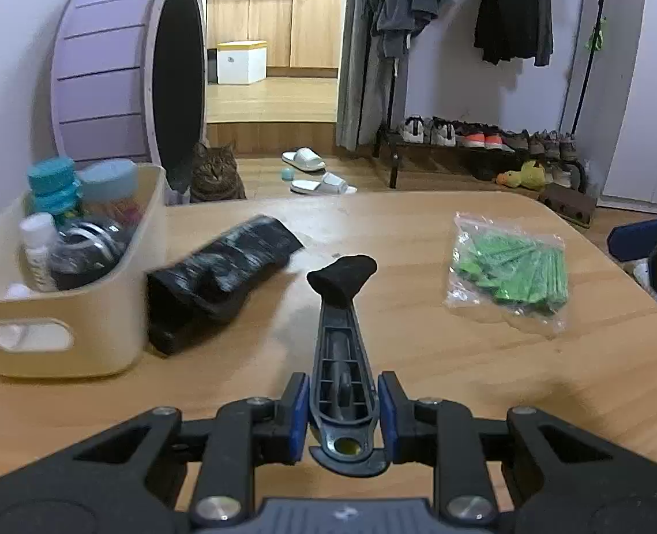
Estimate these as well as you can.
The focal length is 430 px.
Which sits further from the lens, the spot at <325, 146> or the spot at <135, 246>?
the spot at <325, 146>

Estimate, in the real 3D scene, the distance from the spot at <594, 457> to the table at pixel <466, 355>. Roughly is fine.
21 cm

Give the depth of the spot at <578, 48> relative to the camera. Roughly is fine.
180 cm

